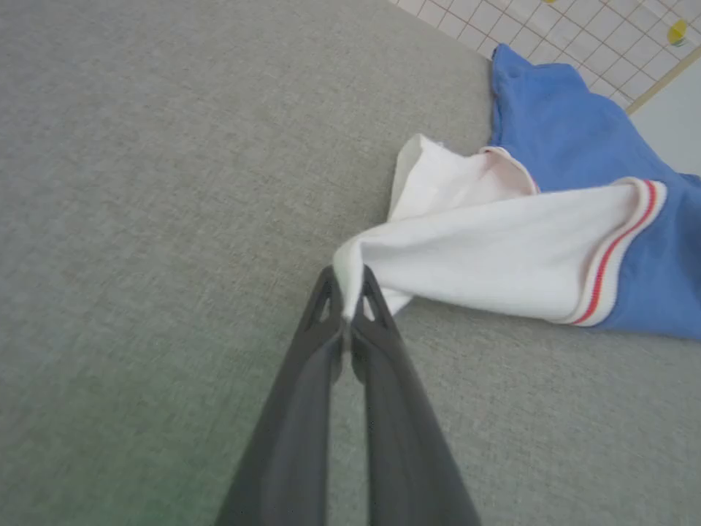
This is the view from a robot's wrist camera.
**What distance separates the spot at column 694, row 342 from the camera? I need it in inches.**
about 8.0 in

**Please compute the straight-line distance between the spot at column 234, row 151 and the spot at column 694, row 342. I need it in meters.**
about 0.267 m

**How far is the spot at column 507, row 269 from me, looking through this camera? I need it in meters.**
about 0.140 m

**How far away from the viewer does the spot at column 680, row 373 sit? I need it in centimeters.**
about 18.7 cm

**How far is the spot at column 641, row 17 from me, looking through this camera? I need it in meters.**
about 0.629 m

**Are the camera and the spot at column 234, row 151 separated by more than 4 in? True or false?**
true

